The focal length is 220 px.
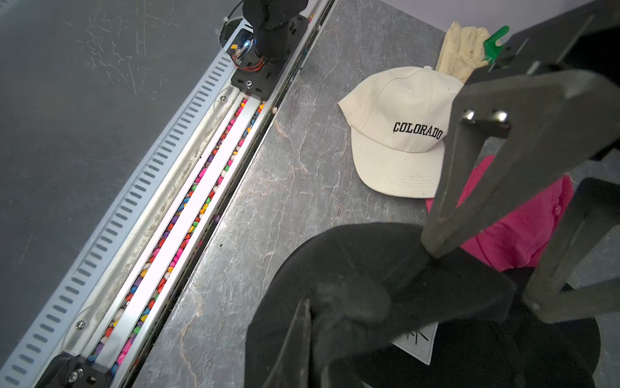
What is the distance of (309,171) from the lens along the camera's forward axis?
0.37 meters

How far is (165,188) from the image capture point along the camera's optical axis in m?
0.33

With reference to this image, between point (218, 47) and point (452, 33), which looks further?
point (452, 33)

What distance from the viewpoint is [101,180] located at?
0.32m

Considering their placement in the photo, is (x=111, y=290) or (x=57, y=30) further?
(x=57, y=30)

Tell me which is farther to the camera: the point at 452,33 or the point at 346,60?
the point at 452,33

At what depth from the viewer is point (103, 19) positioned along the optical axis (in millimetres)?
392

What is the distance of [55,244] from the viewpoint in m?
0.30

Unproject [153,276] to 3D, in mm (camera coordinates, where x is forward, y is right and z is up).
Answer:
(304, -222, -115)

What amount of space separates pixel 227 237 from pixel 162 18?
0.41 meters

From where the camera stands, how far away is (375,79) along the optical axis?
0.38 metres

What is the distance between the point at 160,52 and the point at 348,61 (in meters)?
0.35

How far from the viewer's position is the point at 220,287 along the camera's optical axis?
0.31m

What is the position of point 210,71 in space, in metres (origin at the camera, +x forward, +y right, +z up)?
(0.394, -0.184, 0.199)

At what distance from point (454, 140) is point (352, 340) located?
3.74 inches

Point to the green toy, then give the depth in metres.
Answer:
(491, 43), 0.465 metres

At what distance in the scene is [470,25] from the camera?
1.639ft

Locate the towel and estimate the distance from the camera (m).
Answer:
[460,50], 0.478 m

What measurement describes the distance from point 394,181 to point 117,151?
441 millimetres
